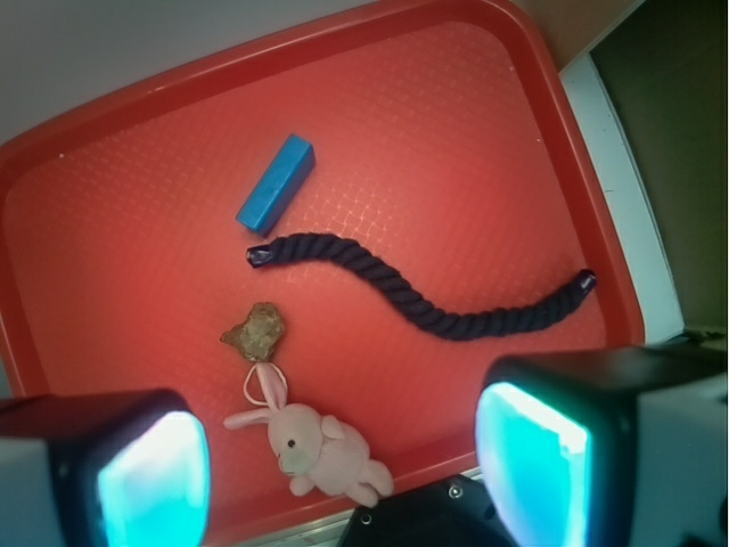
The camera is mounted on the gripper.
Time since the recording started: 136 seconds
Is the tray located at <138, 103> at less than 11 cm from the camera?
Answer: no
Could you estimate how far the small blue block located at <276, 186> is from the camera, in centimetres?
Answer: 22.2
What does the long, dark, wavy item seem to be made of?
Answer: Twisted fabric or cord
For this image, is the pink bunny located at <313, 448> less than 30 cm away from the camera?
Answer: yes
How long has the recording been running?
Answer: It has been running for 136 seconds.
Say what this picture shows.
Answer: A red tray holds a blue block, a dark blue rope, a lumpy brown object and a pink toy bunny, with gripper fingers at the edge of the view.
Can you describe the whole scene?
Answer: A gripper is over a red tray with a few separate things on it: a blue block, a dark twisted rope, a rough brown lump and a pale pink plush rabbit. The two gripper fingers show at the lower left and lower right, with bright cyan glowing surfaces. Pale surfaces and a dark greenish area can be seen beyond the tray.
